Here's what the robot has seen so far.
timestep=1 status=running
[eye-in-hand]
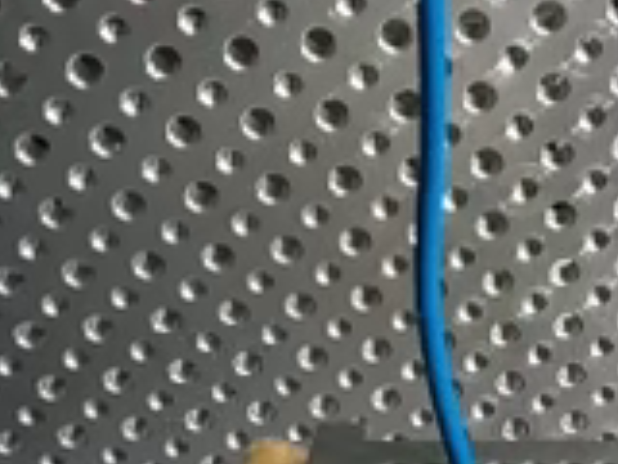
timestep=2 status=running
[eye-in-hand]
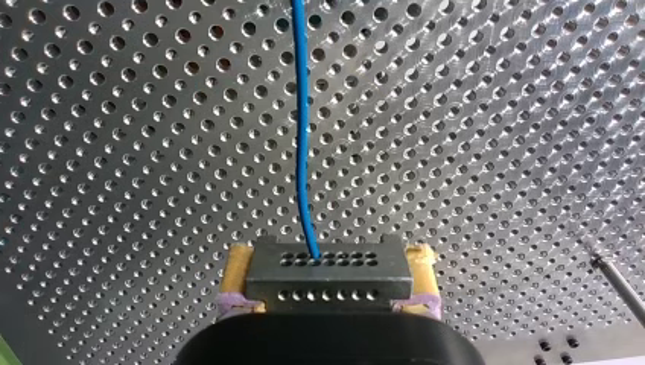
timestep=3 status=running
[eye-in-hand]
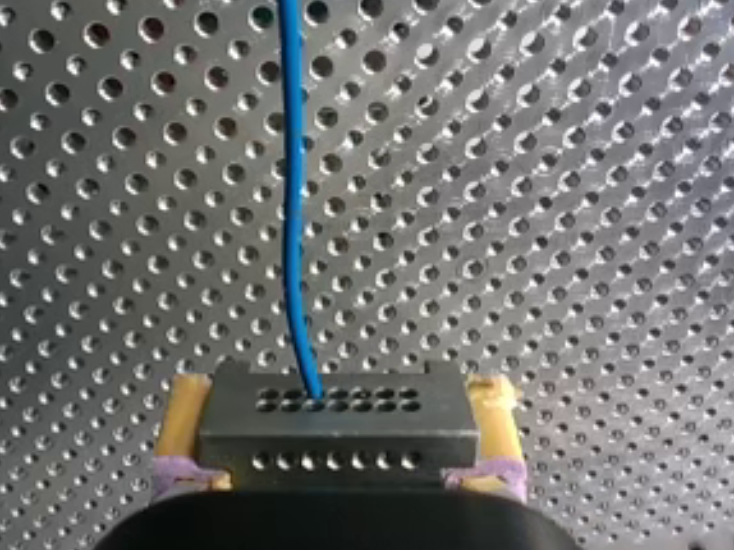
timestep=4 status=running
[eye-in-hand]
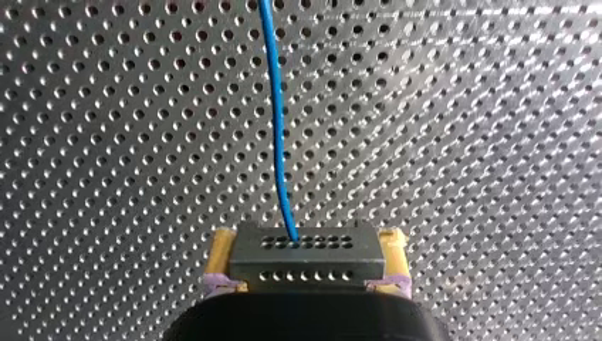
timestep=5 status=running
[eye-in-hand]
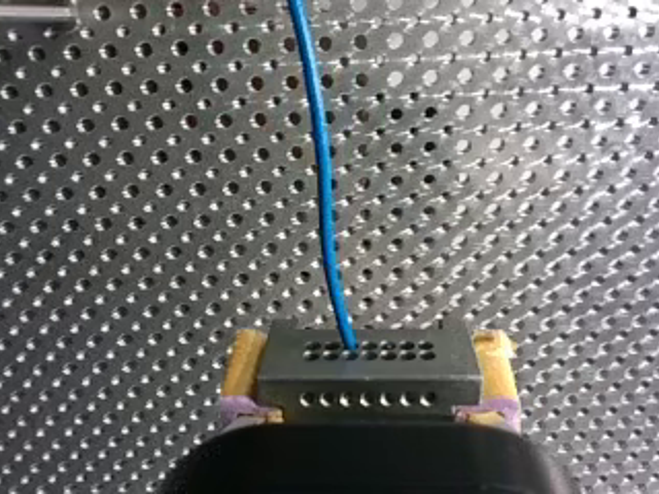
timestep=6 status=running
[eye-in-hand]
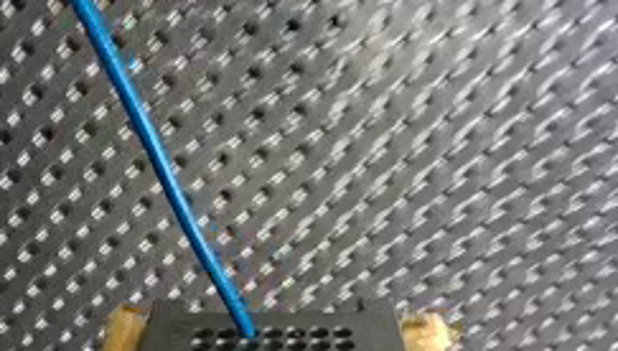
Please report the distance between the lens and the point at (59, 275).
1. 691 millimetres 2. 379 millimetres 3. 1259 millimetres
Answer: 2
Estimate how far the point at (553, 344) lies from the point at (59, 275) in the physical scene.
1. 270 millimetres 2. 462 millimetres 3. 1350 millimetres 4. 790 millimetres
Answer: 1
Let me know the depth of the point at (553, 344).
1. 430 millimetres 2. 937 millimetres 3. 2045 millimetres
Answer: 1
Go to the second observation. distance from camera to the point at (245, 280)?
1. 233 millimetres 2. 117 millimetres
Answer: 2
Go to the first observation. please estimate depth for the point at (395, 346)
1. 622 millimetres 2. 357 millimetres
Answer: 2
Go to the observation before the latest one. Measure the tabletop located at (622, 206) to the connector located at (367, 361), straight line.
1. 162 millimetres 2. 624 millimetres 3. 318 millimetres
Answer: 3
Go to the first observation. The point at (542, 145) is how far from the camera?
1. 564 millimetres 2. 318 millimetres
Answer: 2
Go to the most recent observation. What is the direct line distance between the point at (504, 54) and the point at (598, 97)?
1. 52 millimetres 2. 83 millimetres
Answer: 1
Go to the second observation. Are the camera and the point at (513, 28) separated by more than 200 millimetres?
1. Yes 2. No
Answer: 1
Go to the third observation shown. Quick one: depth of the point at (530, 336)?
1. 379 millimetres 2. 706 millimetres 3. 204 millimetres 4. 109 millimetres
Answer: 1
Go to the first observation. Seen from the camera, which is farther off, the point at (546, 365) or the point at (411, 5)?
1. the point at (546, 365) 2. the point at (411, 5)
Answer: 1
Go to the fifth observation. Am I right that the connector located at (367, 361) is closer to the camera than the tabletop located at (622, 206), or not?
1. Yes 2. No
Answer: 1
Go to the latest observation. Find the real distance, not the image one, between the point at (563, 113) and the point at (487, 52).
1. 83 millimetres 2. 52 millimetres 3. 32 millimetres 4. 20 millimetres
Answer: 2
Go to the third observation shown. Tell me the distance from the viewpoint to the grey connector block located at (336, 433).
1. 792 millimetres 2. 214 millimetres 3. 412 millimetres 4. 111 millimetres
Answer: 4
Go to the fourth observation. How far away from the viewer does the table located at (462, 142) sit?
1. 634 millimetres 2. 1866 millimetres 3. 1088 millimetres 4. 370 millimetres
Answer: 4
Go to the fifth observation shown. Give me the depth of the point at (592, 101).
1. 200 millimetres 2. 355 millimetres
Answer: 2
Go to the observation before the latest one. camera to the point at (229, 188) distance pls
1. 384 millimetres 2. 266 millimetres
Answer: 1
